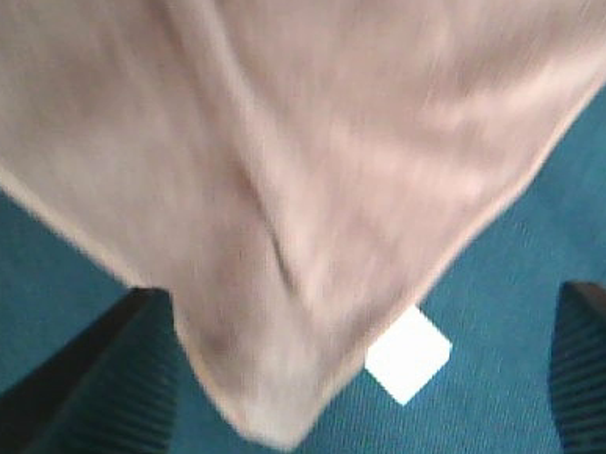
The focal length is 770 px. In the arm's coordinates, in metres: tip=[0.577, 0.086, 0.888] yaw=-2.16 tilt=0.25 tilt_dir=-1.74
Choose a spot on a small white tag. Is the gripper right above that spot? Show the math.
Small white tag: pixel (412, 351)
Going straight down, the gripper lands at: (252, 111)
Error right in the picture ~ 0.061 m
Error up in the picture ~ -0.101 m
Picture right, in the arm's axes = (cos(yaw), sin(yaw)) = (cos(-2.16), sin(-2.16)) = (-0.556, -0.831)
Picture up, in the arm's axes = (-sin(yaw), cos(yaw)) = (0.831, -0.556)
Move = error right * picture right + error up * picture up = 0.061 * (-0.556, -0.831) + (-0.101) * (0.831, -0.556) = (-0.118, 0.005) m
Target = tip + move = (0.577, 0.086) + (-0.118, 0.005) = (0.459, 0.091) m
Length of the move = sqrt((-0.118)**2 + 0.005**2) = 0.118 m
Lined up (within 0.02 m)? 0.118 >= 0.02, so no
